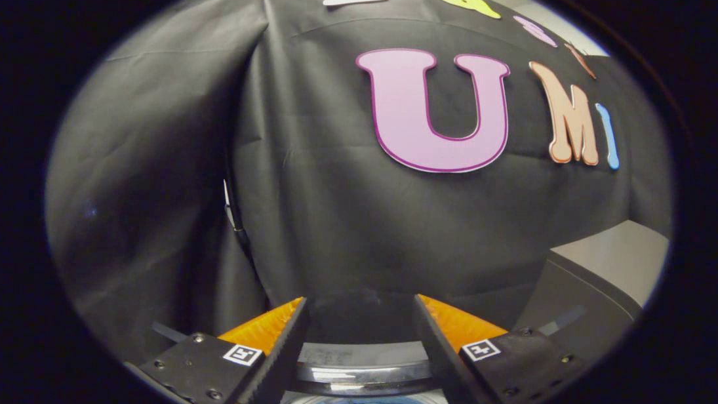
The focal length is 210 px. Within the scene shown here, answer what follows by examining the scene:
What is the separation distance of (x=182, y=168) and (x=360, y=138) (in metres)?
0.263

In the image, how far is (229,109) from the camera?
0.285m

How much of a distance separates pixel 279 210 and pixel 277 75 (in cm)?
25.1

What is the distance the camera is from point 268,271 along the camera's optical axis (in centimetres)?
33.7

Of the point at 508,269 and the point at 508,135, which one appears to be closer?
the point at 508,135

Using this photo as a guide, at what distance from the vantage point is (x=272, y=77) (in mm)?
265

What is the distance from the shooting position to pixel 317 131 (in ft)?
0.966

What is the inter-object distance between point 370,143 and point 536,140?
28.2 cm

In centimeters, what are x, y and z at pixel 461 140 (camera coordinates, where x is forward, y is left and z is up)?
(27.5, -14.7, 10.4)

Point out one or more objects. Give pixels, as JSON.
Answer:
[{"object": "dark cable", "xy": [235, 225]}, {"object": "washing machine", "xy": [366, 379]}]

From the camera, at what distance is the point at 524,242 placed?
29.7 centimetres

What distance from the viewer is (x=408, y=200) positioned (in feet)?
1.012

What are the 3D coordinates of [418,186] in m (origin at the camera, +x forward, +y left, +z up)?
(0.303, -0.086, 0.026)

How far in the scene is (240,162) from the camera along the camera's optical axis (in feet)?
1.016

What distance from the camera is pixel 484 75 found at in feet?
0.761

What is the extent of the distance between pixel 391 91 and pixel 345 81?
0.069m

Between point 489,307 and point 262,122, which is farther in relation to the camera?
point 489,307
